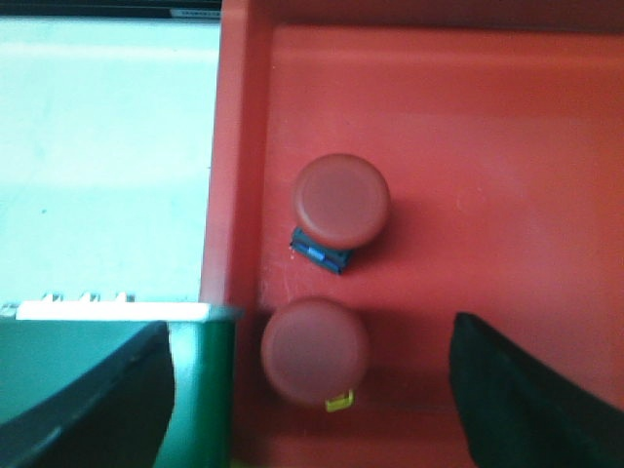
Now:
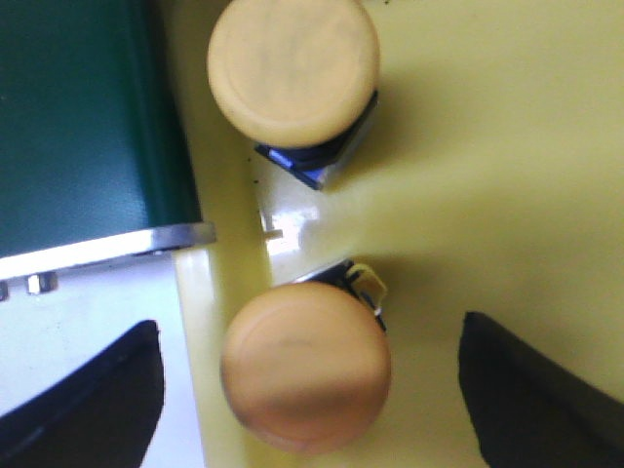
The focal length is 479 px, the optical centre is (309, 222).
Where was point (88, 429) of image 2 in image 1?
on the gripper
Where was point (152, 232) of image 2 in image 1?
moved
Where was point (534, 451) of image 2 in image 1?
on the gripper
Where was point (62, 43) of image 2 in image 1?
out of view
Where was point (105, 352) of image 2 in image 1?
on the gripper
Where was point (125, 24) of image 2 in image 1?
out of view
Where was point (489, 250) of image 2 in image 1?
out of view
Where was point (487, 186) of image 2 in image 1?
out of view
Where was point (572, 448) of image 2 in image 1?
on the gripper
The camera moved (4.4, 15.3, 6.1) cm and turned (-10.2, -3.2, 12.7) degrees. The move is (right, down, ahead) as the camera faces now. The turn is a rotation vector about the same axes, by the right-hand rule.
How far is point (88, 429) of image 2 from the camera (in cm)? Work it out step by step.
Match in image 1: it moves with the camera, so can't triangulate
Depth ≈ 7.9 cm
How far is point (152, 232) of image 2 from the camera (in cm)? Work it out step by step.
Match in image 1: it moved, so can't triangulate
Depth ≈ 11.6 cm
